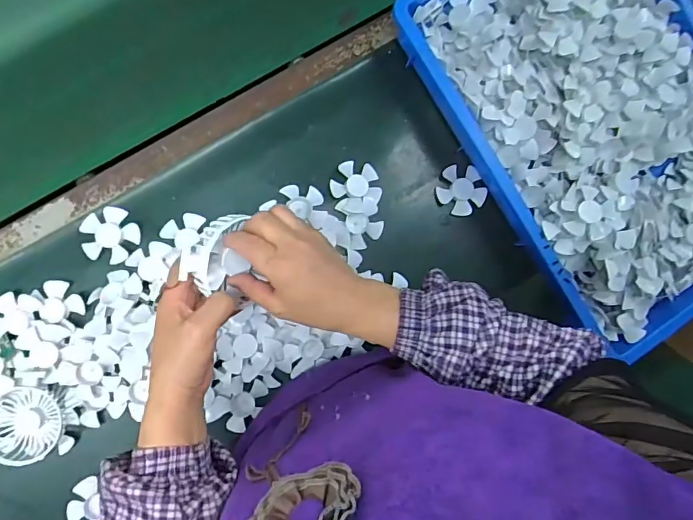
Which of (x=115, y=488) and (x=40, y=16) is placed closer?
(x=115, y=488)

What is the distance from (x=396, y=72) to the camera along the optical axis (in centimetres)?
69.2

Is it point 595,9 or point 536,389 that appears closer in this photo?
point 536,389

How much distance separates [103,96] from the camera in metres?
0.686

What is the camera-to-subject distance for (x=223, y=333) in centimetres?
62.8

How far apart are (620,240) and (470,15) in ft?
1.208

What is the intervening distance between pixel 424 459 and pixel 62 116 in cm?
69.0

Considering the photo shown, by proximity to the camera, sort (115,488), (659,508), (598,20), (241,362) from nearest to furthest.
(659,508) < (115,488) < (241,362) < (598,20)

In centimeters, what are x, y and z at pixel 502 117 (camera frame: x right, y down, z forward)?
(21.5, -19.7, 64.7)

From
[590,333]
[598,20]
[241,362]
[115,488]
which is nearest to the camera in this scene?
[115,488]

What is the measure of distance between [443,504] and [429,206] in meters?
0.491

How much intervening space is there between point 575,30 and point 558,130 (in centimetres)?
14.2

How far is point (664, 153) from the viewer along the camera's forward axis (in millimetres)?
696

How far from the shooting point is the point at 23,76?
662mm

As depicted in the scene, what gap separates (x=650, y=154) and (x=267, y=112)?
21.97 inches

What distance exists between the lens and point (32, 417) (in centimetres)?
59.8

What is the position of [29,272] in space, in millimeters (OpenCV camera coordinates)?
(-417, 17, 618)

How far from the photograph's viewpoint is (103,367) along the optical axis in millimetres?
611

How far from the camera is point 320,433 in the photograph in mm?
383

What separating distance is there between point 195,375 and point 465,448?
228 millimetres

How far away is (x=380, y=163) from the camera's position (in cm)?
69.4

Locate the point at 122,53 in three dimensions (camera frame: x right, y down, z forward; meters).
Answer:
(-0.323, -0.298, 0.677)
